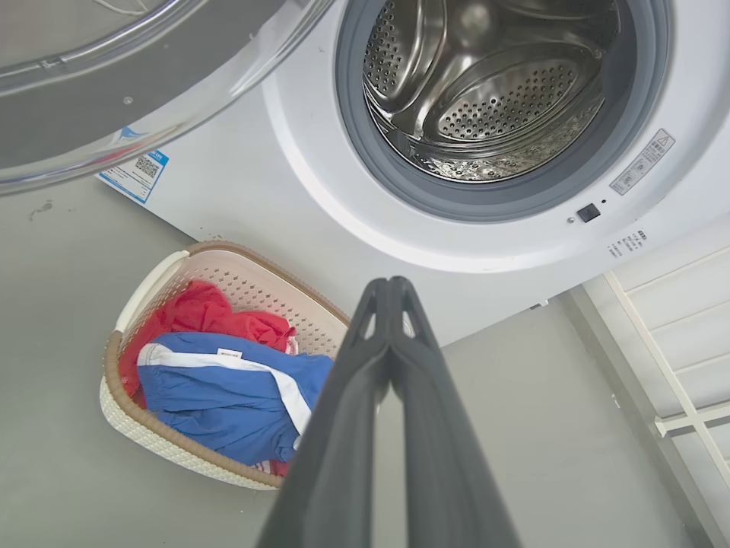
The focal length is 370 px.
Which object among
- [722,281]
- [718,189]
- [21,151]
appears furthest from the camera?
[722,281]

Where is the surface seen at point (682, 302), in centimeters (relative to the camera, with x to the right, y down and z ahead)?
(147.8, 13.7, 158.7)

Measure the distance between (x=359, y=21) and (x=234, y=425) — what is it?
1.515 ft

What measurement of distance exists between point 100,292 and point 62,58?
0.36 metres

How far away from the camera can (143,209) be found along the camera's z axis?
60.9 centimetres

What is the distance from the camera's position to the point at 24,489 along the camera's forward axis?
39.5 cm

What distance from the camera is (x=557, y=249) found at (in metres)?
0.50

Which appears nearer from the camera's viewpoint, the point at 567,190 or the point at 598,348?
the point at 567,190

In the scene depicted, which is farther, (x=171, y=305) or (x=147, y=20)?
(x=171, y=305)

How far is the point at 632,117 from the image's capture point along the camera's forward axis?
0.37 metres

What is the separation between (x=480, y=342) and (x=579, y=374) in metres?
0.65

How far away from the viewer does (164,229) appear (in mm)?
616

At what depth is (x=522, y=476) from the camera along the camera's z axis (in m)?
0.90

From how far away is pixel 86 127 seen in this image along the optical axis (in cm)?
26.9

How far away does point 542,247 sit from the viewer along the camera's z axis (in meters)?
0.51

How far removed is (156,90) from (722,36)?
0.49m

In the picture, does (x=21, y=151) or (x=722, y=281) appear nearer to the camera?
(x=21, y=151)

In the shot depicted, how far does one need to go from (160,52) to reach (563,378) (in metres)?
1.45

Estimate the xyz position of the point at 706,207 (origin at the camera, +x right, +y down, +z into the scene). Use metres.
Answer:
(0.406, -0.079, 0.396)

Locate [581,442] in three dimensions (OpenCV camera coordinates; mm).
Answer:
(709, 559, 1172)

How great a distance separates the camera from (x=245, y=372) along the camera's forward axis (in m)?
0.46

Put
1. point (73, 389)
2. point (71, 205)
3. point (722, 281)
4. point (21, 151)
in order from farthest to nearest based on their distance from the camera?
point (722, 281), point (71, 205), point (73, 389), point (21, 151)

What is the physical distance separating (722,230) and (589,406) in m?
1.00
